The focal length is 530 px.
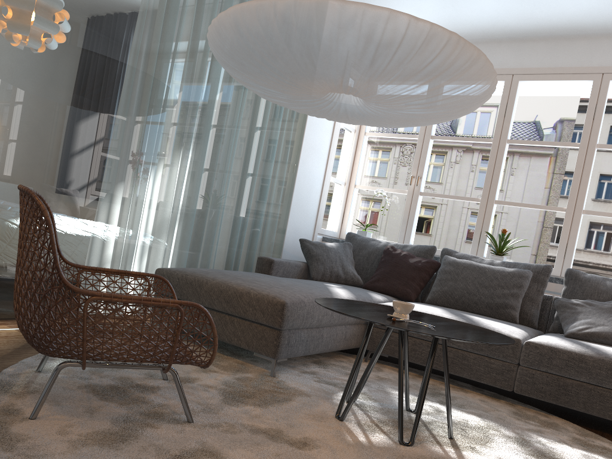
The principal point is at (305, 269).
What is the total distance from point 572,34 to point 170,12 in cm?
322

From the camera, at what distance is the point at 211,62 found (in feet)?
11.4

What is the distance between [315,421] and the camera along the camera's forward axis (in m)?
2.10

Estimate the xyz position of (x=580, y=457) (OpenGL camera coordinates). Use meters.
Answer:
(1.19, -0.82, -2.30)

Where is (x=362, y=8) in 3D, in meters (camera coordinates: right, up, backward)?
(0.21, 0.99, -2.00)

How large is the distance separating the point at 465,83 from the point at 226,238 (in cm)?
213

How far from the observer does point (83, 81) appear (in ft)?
9.07

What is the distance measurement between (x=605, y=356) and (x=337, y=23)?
216cm

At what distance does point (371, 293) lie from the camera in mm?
3864

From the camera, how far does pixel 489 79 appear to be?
238 centimetres

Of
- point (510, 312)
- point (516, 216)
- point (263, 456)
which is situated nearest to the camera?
point (263, 456)

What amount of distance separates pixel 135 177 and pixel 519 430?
2.50 metres

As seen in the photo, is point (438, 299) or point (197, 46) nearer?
point (197, 46)

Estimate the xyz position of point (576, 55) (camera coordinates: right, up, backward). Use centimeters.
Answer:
(221, 174, -431)

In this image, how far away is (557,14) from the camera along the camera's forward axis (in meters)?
4.05

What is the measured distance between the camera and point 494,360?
3052mm

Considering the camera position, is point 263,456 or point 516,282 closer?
point 263,456

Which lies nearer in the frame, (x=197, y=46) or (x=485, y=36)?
(x=197, y=46)

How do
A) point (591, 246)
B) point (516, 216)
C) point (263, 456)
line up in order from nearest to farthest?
point (263, 456), point (591, 246), point (516, 216)

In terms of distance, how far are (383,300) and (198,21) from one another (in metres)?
2.21

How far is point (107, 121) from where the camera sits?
292cm

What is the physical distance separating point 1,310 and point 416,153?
3.71m

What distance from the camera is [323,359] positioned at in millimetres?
3319
